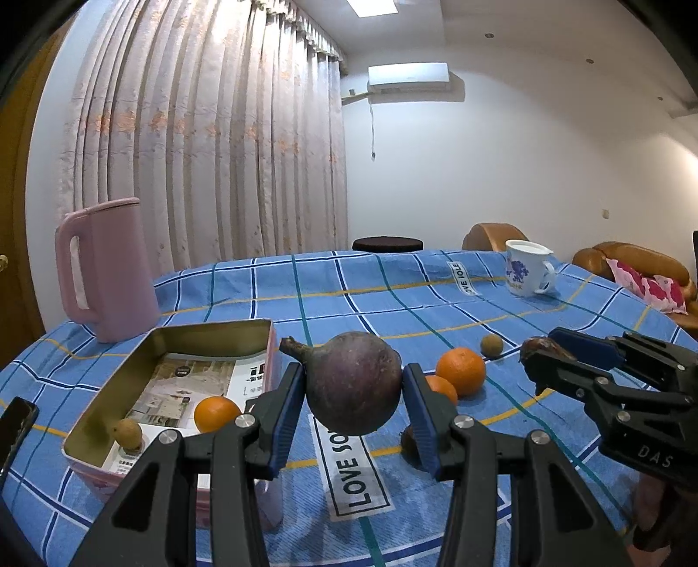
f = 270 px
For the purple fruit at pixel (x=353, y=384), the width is 4.1 cm.
